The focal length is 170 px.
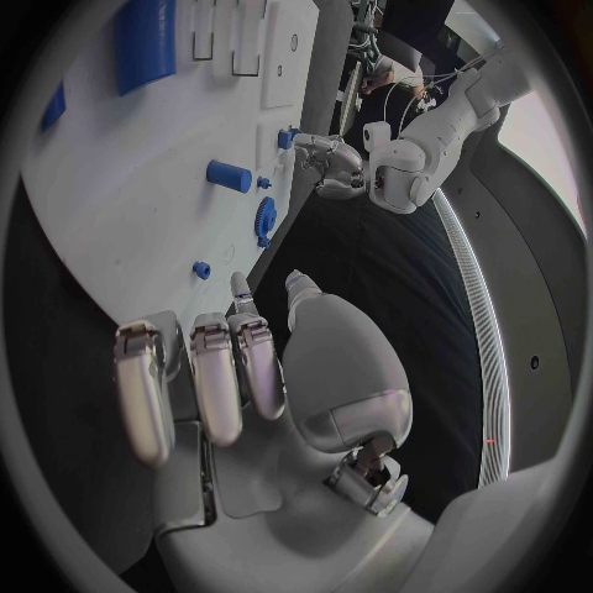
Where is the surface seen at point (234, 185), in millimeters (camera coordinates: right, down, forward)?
(-45, -70, 115)

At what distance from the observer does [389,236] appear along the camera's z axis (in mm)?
1215

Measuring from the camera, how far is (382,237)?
1170 millimetres

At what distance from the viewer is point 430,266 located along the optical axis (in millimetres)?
1210

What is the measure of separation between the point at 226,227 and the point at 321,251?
79.5 cm

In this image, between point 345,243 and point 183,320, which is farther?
point 345,243

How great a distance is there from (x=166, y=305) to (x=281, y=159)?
270 millimetres

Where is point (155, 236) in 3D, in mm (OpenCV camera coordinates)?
(-95, -34, 90)

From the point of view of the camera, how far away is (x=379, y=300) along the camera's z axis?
0.862 metres

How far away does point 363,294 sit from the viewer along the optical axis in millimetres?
854

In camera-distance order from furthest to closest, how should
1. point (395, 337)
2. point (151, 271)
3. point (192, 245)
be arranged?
point (395, 337)
point (192, 245)
point (151, 271)

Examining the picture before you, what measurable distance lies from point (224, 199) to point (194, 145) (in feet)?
0.216

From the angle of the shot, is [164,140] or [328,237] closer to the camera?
[164,140]

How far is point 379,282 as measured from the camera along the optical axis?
930 millimetres

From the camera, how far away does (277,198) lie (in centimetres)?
32.4

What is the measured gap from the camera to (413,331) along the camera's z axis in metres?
0.813

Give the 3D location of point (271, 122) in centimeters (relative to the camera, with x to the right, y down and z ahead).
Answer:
(-2.7, -19.2, 18.0)

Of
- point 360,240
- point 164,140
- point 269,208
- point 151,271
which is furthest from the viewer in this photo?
point 360,240

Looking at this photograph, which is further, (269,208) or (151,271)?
(269,208)

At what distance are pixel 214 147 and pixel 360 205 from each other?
1498mm

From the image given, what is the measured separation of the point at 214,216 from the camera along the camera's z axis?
153 mm

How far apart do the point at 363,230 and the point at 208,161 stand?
124.3 centimetres

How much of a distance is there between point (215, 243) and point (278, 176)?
0.188 metres
